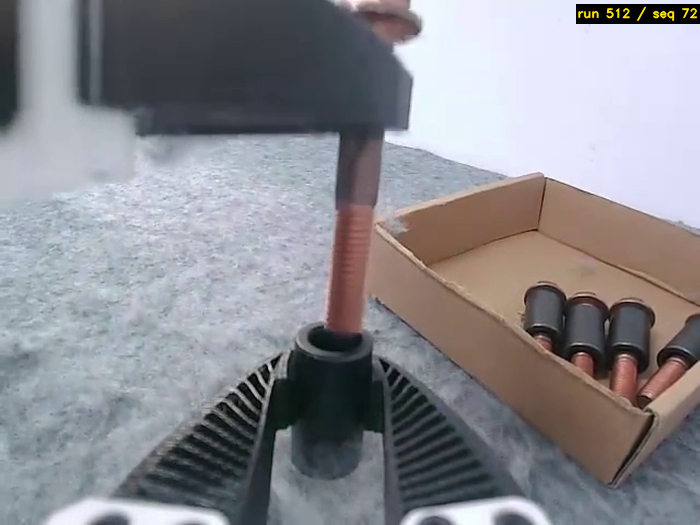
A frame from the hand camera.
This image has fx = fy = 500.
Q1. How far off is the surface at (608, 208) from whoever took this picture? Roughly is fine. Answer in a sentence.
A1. In this image, the depth of the surface at (608, 208) is roughly 30 cm.

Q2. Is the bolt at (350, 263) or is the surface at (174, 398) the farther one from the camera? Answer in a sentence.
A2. Comparing how far the bolt at (350, 263) and the surface at (174, 398) are from the camera, the farther is the surface at (174, 398).

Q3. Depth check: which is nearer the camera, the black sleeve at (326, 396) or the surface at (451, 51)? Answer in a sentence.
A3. Out of the black sleeve at (326, 396) and the surface at (451, 51), closest to the camera is the black sleeve at (326, 396).

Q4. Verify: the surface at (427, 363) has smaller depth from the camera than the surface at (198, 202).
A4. Yep

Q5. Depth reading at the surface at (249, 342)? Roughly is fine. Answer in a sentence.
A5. The surface at (249, 342) has a depth from the camera of 22 cm.

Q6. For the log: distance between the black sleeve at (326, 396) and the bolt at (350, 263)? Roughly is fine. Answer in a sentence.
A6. Measured point to point, the black sleeve at (326, 396) and the bolt at (350, 263) are 3 cm apart.

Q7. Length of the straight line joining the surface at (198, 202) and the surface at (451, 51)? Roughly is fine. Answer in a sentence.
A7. The segment joining the surface at (198, 202) and the surface at (451, 51) has a length of 26 cm.

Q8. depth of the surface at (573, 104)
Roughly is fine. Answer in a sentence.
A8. From the lens, the surface at (573, 104) is about 40 cm away.

